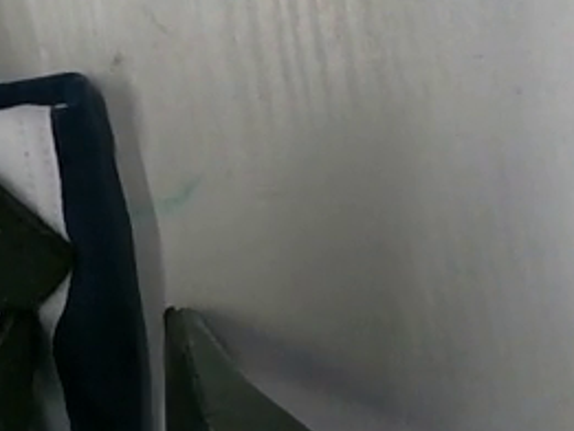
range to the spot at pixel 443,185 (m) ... 0.137
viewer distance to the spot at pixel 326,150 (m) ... 0.139
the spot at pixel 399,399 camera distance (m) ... 0.146
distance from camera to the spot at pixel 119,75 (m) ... 0.144
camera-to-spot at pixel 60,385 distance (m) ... 0.144
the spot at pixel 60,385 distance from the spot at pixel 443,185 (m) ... 0.071
